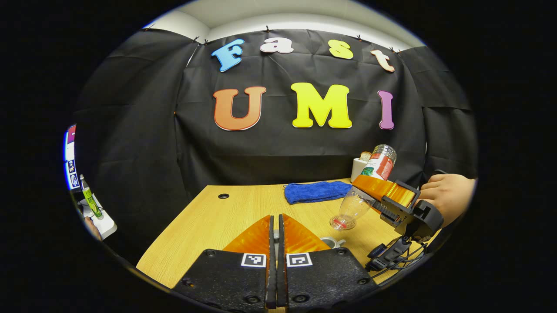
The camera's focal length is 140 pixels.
The estimated depth of the wooden table at (226,217) from the camera is 423 mm.
The distance from the camera to the surface at (201,128) is 687 mm.
As for the surface at (327,174) and the surface at (192,236), the farther away is the surface at (327,174).
The depth of the surface at (259,156) is 720 mm.
The camera depth at the surface at (179,74) is 580 mm.
Seen from the camera, the surface at (327,132) lies at a depth of 702 mm.
Along the camera's viewing axis, the surface at (213,125) is 697 mm out.
